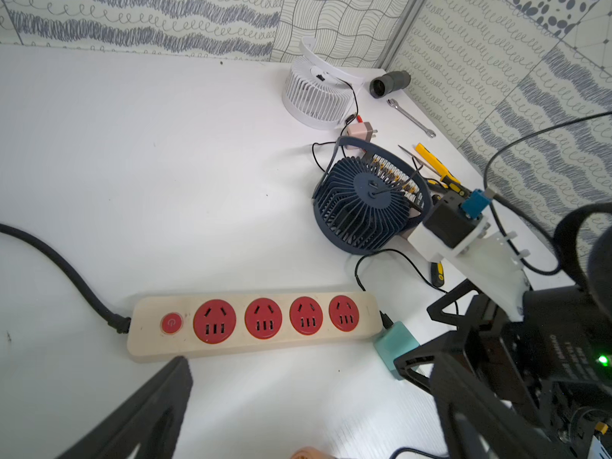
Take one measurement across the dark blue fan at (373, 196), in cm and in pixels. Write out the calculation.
Actual size ≈ 16.7 cm
Edges: (348, 252), (392, 154)
Size in the image = sqrt((392 - 348)^2 + (252 - 154)^2) = 107 px
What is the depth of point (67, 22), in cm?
38.3
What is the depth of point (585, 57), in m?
0.487
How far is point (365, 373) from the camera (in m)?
0.288
